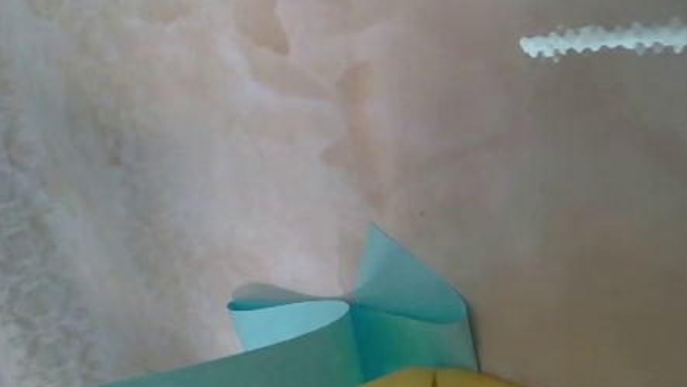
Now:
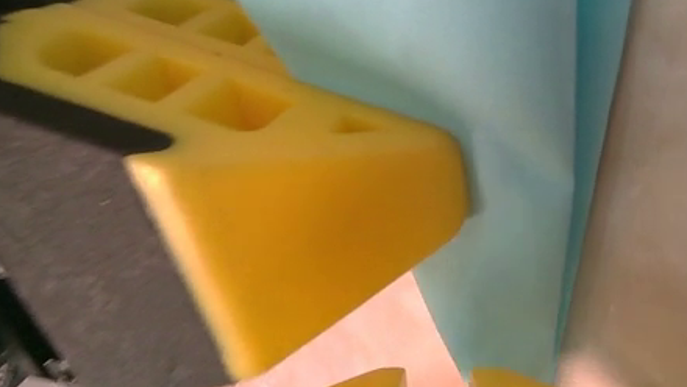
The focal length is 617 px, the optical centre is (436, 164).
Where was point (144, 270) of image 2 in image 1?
out of view
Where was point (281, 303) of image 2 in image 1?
out of view
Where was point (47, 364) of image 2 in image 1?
out of view
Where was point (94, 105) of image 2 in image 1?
out of view
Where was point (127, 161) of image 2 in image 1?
out of view
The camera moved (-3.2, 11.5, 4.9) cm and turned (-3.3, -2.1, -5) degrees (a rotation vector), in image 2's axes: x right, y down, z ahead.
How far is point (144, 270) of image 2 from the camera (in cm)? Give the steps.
Match in image 1: out of view, so can't triangulate
Depth ~ 6.0 cm
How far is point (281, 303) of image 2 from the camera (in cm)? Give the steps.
Match in image 1: out of view, so can't triangulate
Depth ~ 6.3 cm
